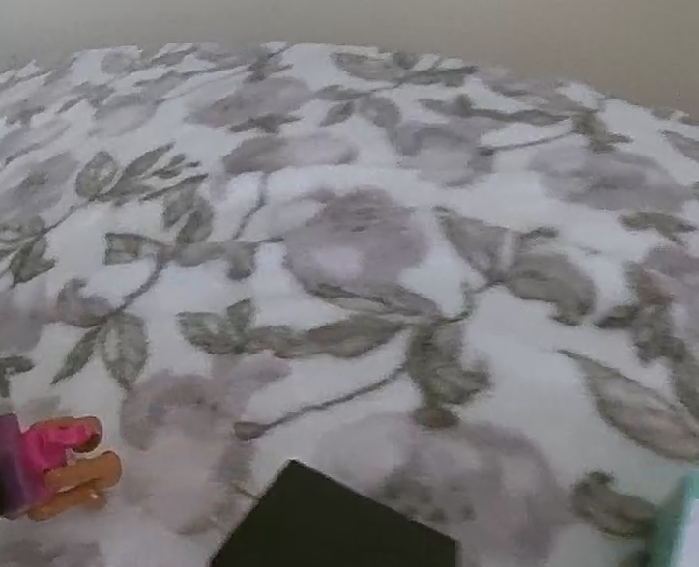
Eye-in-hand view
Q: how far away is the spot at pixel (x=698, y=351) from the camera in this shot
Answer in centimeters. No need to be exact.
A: around 19 centimeters
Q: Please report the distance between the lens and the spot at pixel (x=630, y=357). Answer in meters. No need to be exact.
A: around 0.19 meters
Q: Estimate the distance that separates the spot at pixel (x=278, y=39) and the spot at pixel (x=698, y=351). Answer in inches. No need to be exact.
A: around 15 inches
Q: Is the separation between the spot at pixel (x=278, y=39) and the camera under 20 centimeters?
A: nope
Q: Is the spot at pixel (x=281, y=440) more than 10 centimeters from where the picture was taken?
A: yep
